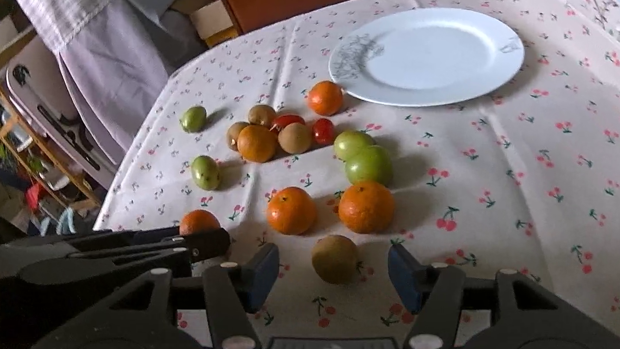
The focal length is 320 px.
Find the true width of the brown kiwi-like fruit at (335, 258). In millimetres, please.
25 millimetres
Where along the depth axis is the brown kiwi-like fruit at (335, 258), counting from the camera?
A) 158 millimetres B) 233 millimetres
A
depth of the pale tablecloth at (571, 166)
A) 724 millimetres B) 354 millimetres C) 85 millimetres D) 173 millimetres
D
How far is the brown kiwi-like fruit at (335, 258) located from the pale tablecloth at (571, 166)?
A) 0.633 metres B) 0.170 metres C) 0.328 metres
B
